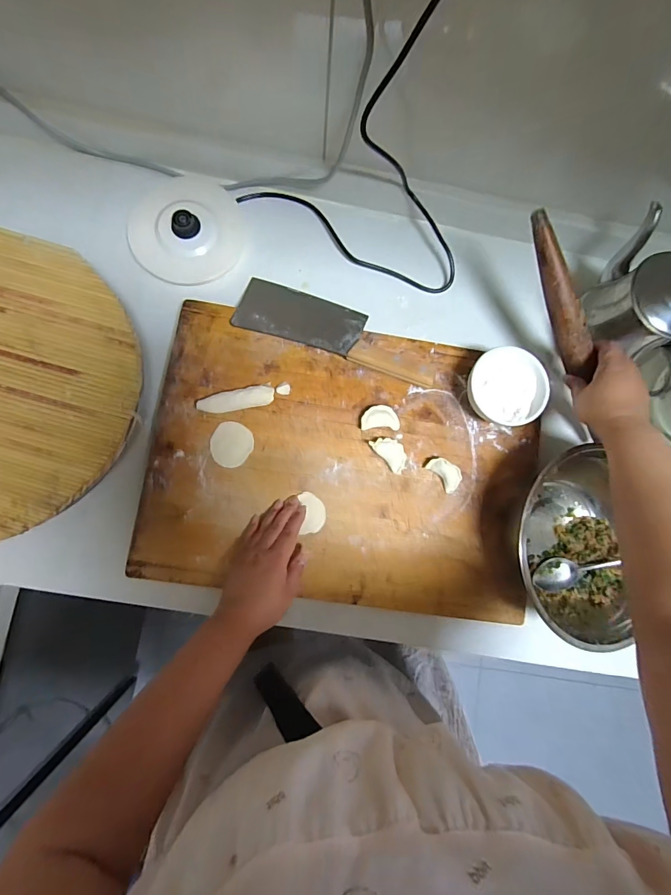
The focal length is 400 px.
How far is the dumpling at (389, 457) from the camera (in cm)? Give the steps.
Edge pixels: (370, 440), (401, 473)
Actual span ≈ 5.8 cm
Apparent span = √((401 - 370)² + (473 - 440)²) = 45 px
Depth = focal length × actual span / apparent span = 400 × 5.8 / 45 = 51.6 cm
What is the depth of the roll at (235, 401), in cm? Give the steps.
Edge pixels: (195, 407), (274, 392)
Actual span ≈ 10.1 cm
Apparent span = √((274 - 195)² + (407 - 392)²) = 80 px
Depth = focal length × actual span / apparent span = 400 × 10.1 / 80 = 50.5 cm
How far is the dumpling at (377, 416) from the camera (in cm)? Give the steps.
Edge pixels: (360, 419), (399, 419)
Actual span ≈ 5.0 cm
Apparent span = 399 - 360 = 39 px
Depth = focal length × actual span / apparent span = 400 × 5.0 / 39 = 51.3 cm
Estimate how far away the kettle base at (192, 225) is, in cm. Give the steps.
Edge pixels: (126, 231), (244, 231)
Actual span ≈ 15.8 cm
Apparent span = 244 - 126 = 118 px
Depth = focal length × actual span / apparent span = 400 × 15.8 / 118 = 53.6 cm
